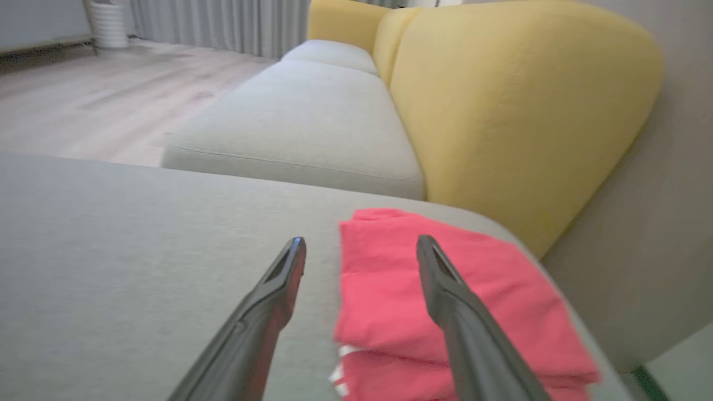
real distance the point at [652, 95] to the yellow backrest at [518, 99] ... 9 inches
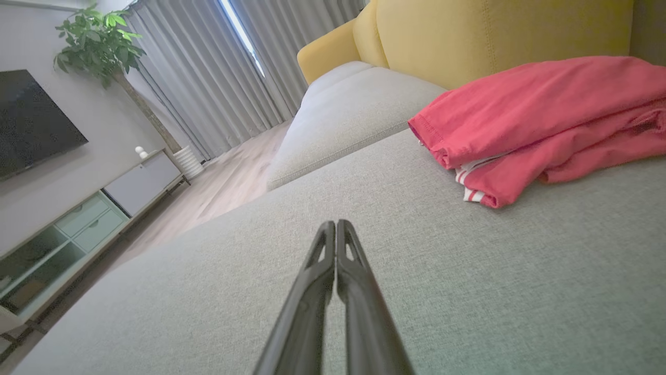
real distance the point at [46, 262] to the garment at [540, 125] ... 97 inches
